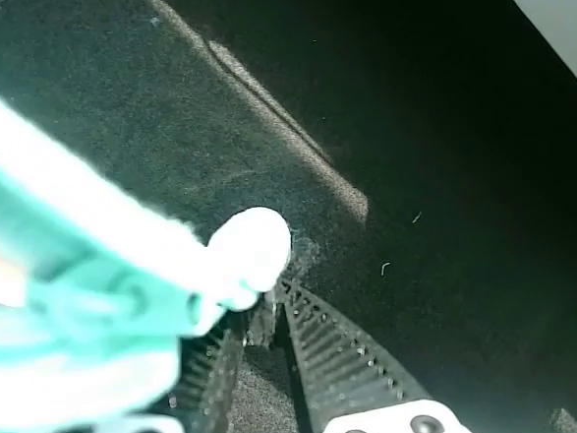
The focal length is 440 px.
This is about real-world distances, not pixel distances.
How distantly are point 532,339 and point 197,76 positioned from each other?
0.261 meters

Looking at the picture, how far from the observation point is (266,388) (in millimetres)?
243

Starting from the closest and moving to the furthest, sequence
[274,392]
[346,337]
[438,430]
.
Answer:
[438,430] < [346,337] < [274,392]

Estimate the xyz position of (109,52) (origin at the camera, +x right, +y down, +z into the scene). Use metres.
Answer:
(-0.091, -0.083, 0.230)

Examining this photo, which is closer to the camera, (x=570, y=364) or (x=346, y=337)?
(x=346, y=337)

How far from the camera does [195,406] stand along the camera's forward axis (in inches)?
3.29

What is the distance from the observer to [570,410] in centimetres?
28.8

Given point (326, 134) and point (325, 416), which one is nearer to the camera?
point (325, 416)

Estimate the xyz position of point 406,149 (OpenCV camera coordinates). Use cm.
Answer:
(7.1, -4.1, 26.7)

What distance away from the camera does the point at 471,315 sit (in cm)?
27.3

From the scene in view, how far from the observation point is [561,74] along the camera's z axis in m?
0.286

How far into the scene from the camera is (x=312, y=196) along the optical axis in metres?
0.253

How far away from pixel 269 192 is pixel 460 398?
0.561 feet

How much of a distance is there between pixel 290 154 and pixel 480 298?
14.9 cm

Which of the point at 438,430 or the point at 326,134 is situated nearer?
the point at 438,430

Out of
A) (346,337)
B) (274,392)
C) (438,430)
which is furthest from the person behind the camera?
(274,392)

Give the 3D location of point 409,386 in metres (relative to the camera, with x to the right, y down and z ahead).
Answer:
(0.024, 0.034, 0.089)

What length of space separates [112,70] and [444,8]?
19.8 cm

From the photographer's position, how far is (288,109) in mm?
251

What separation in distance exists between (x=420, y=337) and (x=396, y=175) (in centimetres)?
9.8

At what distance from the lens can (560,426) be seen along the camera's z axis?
286mm

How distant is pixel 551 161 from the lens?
0.952ft

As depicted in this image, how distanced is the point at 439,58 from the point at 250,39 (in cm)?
11.7
